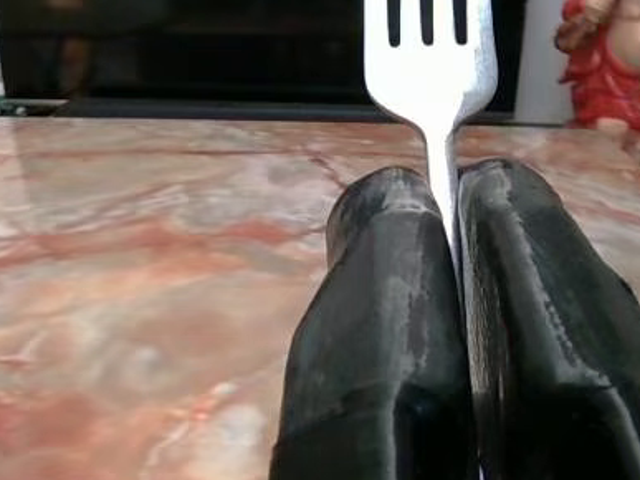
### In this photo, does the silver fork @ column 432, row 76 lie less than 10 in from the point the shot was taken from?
Yes

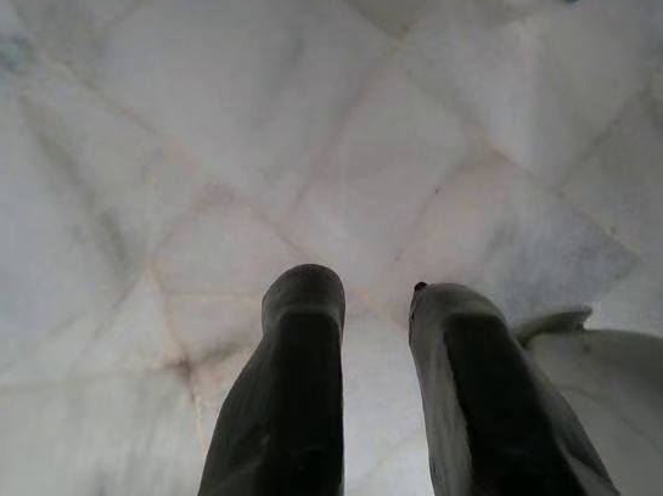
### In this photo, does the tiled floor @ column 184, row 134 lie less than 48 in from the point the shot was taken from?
Yes

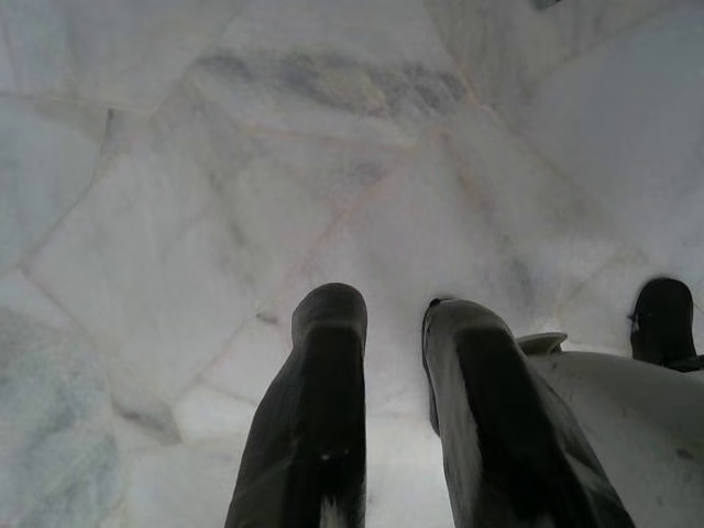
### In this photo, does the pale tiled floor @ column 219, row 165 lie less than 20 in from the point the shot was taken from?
No

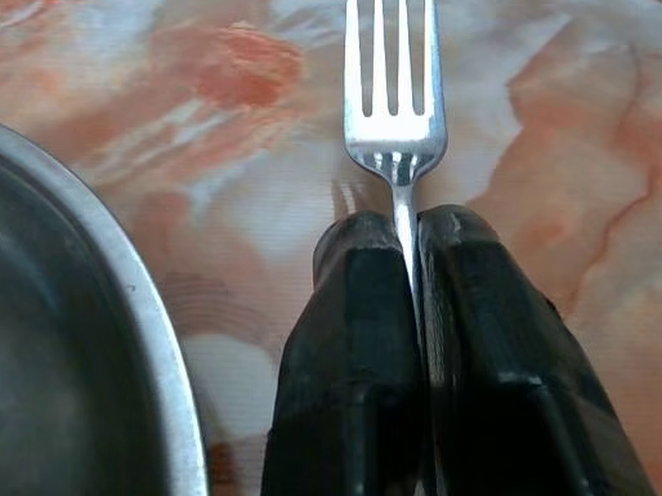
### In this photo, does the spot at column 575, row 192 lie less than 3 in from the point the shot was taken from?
No

